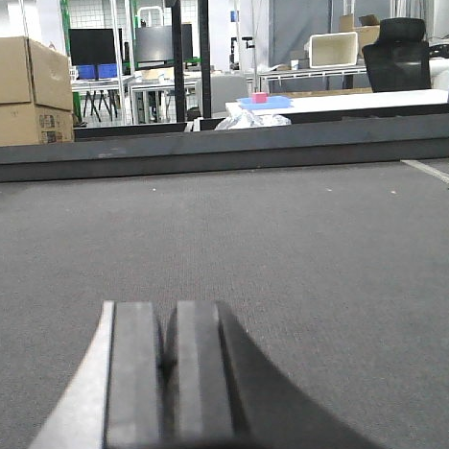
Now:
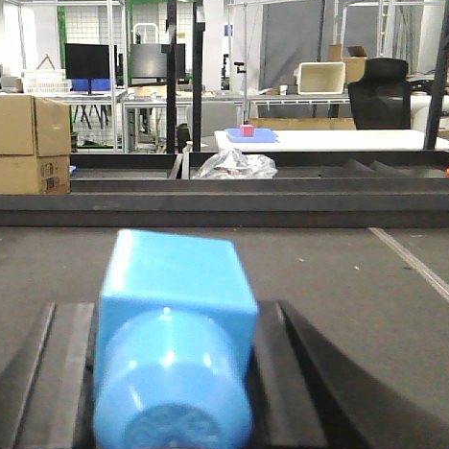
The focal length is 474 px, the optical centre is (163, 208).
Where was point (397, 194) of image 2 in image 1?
[433, 118]
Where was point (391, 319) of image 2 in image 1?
[441, 232]
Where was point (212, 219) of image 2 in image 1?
[227, 161]
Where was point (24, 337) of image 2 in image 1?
[21, 270]
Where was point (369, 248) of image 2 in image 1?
[406, 176]
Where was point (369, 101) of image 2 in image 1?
[385, 67]
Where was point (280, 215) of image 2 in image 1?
[302, 152]
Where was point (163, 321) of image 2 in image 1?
out of view
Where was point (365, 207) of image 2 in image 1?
[396, 136]
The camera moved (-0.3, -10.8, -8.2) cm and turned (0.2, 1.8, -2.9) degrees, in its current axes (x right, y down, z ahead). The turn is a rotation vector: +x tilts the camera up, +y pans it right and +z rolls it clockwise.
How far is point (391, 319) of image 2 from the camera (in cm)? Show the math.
Same point in image 1: (441, 232)
Lens distortion: small
Corrected for the turn = (441, 232) rotated by (-0.2, -1.8, 2.9) degrees = (420, 247)
Disparity in y = 247 - 319 = -72 px
Pixels from centre = 247 - 208 = 39 px
Depth = (focal length · move down - pixels from centre · move ahead) / disparity = (474 · (-10.8) - 39 · (-8.2)) / (-72) = (-5119.2 - (-319.8)) / (-72) = -4799.4 / (-72) = 66.7 cm
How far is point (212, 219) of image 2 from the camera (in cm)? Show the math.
Same point in image 1: (227, 161)
Lens distortion: small
Corrected for the turn = (227, 161) rotated by (-0.2, -1.8, 2.9) degrees = (214, 166)
Disparity in y = 166 - 219 = -53 px
Pixels from centre = 166 - 208 = -42 px
Depth = (focal length · move down - pixels from centre · move ahead) / disparity = (474 · (-10.8) - (-42) · (-8.2)) / (-53) = (-5119.2 - 344.4) / (-53) = -5463.6 / (-53) = 103.1 cm
